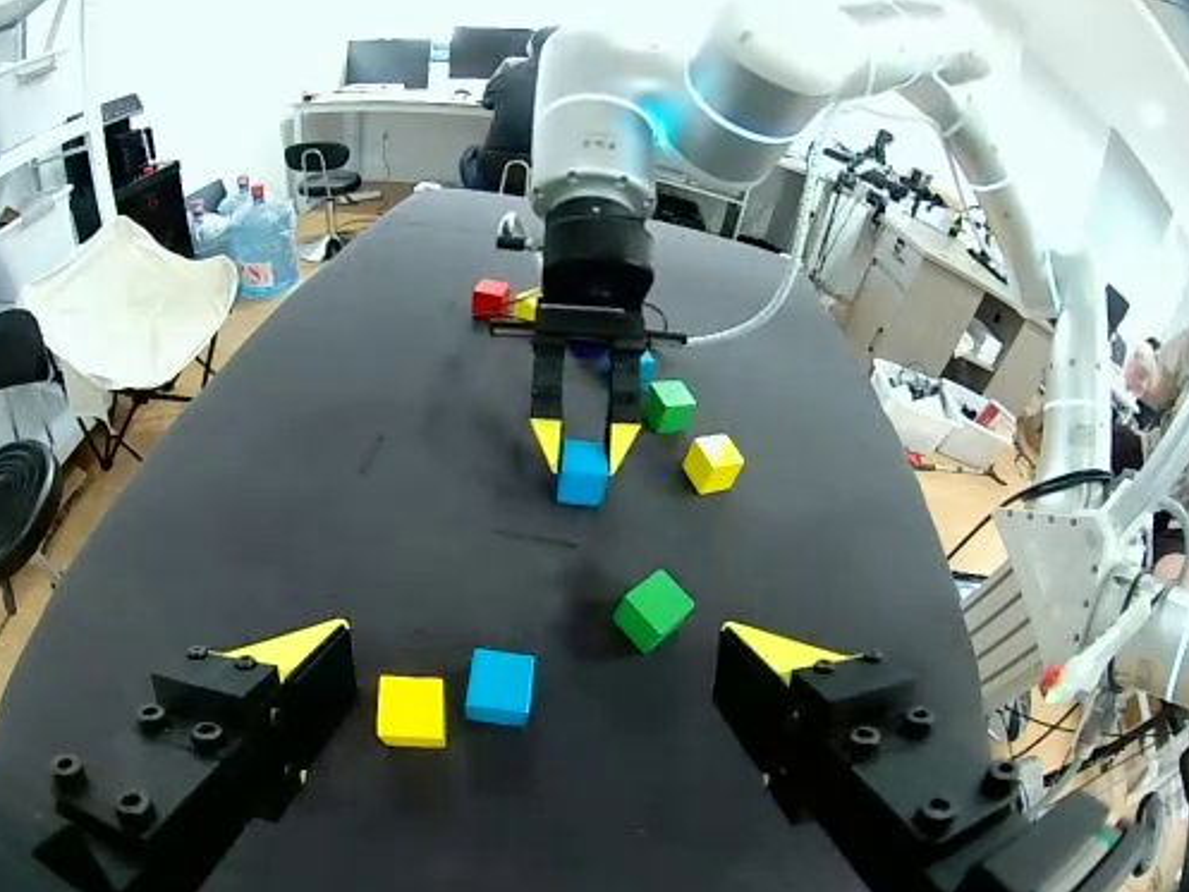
Q1. Rotate this picture by 180°. Which side is the yellow cube near (x=714, y=460) on relative to the blue cube near (x=501, y=680), left or right?
Options: left | right
A1. left

Q2. Which of the yellow cube near (x=714, y=460) or the blue cube near (x=501, y=680) does not have the other one to its right, from the camera's view?
Options: the yellow cube | the blue cube
A2. the yellow cube

Q3. Suppose the gripper picks items starting from the bottom of the frame and working up. Which of the yellow cube near (x=714, y=460) or the green cube near (x=656, y=603) does it pick second?
Options: the yellow cube | the green cube
A3. the yellow cube

